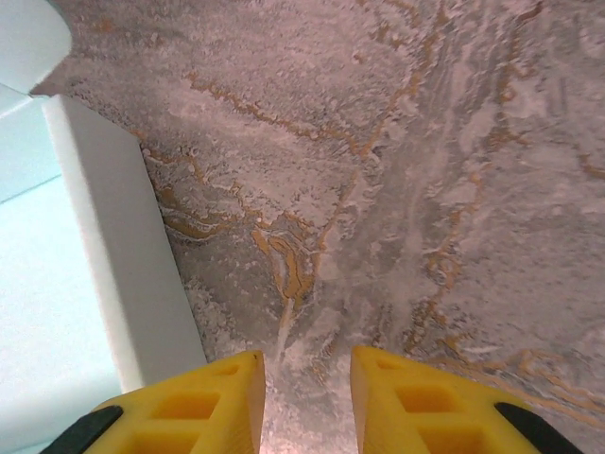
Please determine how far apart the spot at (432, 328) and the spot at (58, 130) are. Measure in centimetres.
12.7 centimetres
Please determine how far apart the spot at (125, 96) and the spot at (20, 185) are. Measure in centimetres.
5.5 centimetres
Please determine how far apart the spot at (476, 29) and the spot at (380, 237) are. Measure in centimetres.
7.5 centimetres
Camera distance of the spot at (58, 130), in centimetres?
10.1 centimetres
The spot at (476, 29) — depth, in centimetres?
12.0 centimetres
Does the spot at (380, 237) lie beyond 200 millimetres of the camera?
no
